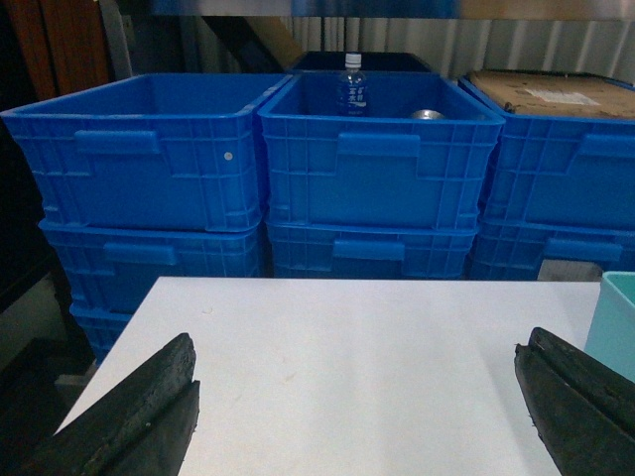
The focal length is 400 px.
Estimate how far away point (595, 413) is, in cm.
7.7
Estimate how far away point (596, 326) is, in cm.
40.5
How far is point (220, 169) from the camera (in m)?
0.516
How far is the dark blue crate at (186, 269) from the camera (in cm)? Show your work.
Physical size: about 30.5 cm
Edges: (62, 266), (263, 271)
Size in the image = sqrt((263 - 62)^2 + (271 - 266)^2) = 201 px
Distance from the camera = focal length * physical size / size in the image = 400 * 30.5 / 201 = 60.7 cm
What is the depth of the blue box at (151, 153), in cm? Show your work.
Physical size: about 31.4 cm
Edges: (24, 153), (265, 153)
Size in the image = 265 - 24 = 241 px
Distance from the camera = focal length * physical size / size in the image = 400 * 31.4 / 241 = 52.1 cm
